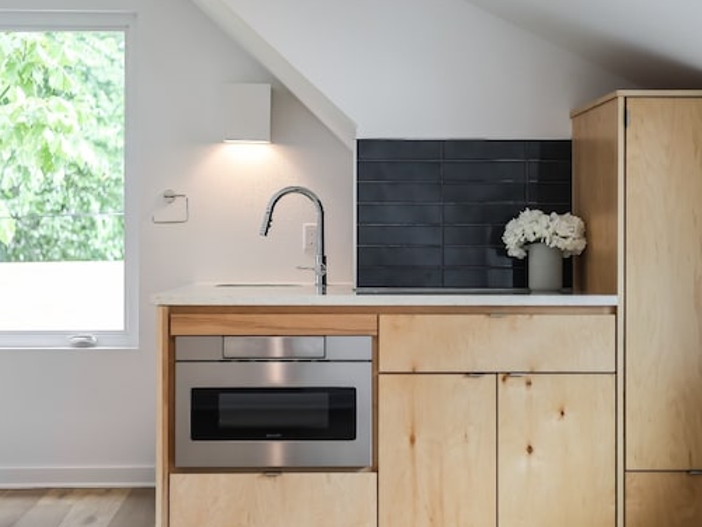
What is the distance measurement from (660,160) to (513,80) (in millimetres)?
699

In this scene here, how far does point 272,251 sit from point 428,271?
873mm

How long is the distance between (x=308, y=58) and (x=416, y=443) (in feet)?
4.58

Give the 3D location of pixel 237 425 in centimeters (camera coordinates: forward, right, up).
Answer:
(299, -35, -50)

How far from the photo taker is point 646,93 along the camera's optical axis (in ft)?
9.91

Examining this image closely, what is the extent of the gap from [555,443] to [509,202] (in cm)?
95

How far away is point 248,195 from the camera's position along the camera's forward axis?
4160 mm

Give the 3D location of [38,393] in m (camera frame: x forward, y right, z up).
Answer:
(4.18, -1.35, -0.56)

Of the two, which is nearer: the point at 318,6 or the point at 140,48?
the point at 318,6

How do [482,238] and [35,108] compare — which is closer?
[482,238]

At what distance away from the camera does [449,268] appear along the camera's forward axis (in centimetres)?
355

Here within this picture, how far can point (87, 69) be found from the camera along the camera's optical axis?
4.25 meters

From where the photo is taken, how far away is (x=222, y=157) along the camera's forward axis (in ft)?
13.6

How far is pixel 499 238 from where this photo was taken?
3.55 m

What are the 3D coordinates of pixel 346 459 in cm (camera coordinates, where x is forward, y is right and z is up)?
(301, -1, -60)

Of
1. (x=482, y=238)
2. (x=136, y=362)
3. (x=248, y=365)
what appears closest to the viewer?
(x=248, y=365)

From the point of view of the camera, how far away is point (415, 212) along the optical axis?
3546 mm

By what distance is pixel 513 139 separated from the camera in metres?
3.54

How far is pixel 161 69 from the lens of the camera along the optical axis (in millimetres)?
4154

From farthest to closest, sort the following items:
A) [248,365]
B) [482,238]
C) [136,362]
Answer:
[136,362], [482,238], [248,365]

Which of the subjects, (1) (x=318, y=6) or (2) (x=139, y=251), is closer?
(1) (x=318, y=6)

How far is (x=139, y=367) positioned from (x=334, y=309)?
151 cm

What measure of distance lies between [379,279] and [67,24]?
1.85 metres
